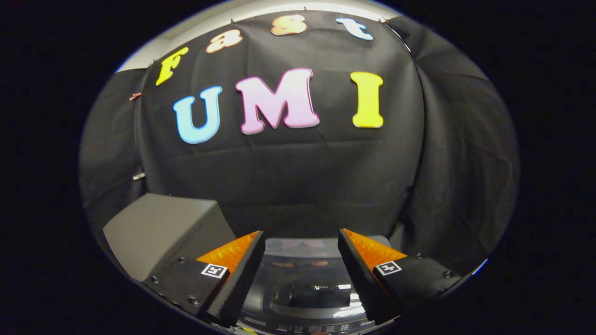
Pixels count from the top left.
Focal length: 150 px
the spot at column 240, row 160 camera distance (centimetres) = 71.0
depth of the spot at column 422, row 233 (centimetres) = 59.3
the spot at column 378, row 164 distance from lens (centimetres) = 69.7
